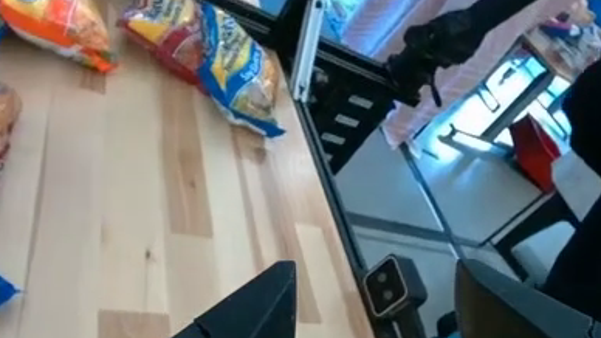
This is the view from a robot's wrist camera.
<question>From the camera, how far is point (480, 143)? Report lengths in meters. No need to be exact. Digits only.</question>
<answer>4.41</answer>
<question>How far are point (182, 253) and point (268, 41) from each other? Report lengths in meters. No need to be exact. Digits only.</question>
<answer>0.44</answer>
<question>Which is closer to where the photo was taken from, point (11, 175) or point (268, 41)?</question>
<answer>point (11, 175)</answer>
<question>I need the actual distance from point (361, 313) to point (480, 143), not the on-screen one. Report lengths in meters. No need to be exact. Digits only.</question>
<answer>4.26</answer>
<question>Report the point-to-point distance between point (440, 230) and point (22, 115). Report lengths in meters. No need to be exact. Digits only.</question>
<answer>2.82</answer>
